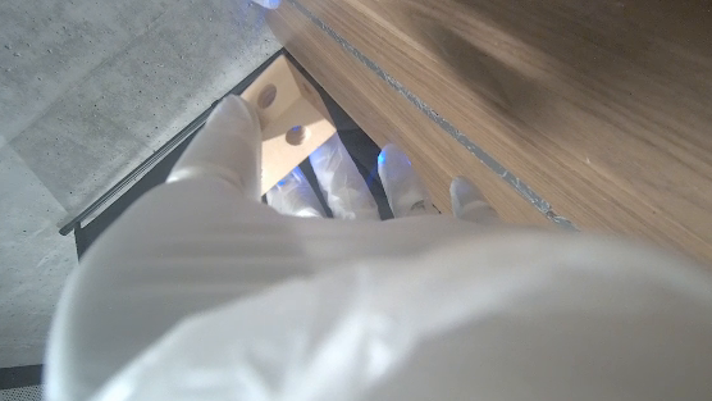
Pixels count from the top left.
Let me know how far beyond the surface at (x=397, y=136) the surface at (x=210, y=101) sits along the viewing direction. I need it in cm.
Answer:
45.4 centimeters
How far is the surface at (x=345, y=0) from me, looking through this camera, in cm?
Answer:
31.6 centimeters
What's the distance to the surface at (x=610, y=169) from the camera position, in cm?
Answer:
16.0 centimeters
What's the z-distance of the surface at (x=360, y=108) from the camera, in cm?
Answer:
55.2 centimeters
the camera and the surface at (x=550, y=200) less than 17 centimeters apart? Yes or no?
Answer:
no
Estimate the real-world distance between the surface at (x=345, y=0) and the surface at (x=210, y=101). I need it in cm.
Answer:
75.6 centimeters
